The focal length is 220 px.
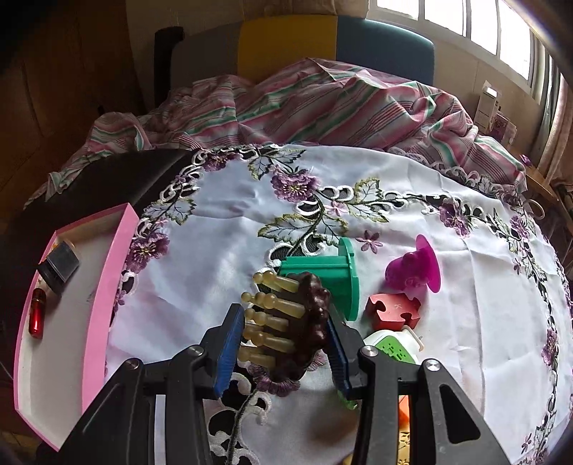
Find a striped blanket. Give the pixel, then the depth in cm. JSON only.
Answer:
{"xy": [322, 107], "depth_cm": 42.3}

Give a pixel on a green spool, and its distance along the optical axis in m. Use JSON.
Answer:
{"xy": [332, 275], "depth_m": 0.162}

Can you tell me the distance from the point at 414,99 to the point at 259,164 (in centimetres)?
38.6

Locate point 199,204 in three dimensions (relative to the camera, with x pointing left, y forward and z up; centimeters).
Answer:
(10.3, 26.0, 5.7)

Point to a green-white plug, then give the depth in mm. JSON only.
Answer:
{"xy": [391, 347], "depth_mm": 120}

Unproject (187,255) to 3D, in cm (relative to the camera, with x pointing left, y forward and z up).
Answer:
(9.7, 21.3, -0.5)

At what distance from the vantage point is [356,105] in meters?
0.37

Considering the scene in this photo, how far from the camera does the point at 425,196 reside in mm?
257

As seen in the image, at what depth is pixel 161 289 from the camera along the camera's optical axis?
18.8cm

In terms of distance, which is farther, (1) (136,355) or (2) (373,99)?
(2) (373,99)

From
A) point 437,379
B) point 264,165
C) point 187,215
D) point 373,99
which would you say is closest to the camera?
point 437,379

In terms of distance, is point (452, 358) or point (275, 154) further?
point (275, 154)

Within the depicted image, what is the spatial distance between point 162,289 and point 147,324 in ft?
0.12

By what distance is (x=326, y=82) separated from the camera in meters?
0.43

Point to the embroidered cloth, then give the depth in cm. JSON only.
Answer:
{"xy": [411, 222], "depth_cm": 23.2}

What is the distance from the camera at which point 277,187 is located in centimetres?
27.5

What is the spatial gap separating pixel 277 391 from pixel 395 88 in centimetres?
52.9

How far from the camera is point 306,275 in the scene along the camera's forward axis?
113 mm

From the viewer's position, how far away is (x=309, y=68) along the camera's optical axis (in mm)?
470

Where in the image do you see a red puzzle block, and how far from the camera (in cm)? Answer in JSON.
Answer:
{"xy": [391, 309], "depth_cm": 15.7}

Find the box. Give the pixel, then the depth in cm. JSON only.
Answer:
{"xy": [107, 272], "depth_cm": 16.5}

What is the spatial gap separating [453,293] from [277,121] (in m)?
0.52

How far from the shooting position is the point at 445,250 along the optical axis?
0.21m
